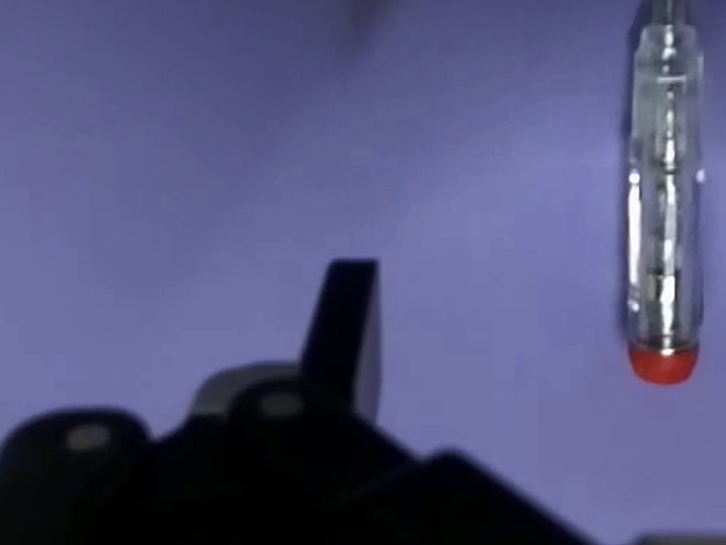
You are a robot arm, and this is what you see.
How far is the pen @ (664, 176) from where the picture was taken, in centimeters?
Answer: It's roughly 22 cm from the lens.
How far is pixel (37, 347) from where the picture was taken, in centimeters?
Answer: It's roughly 26 cm from the lens.
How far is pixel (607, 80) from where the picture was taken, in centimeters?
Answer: It's roughly 22 cm from the lens.
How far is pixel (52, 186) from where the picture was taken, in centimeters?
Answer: It's roughly 24 cm from the lens.
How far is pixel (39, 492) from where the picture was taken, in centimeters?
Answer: It's roughly 10 cm from the lens.
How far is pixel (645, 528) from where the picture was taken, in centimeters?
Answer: It's roughly 26 cm from the lens.
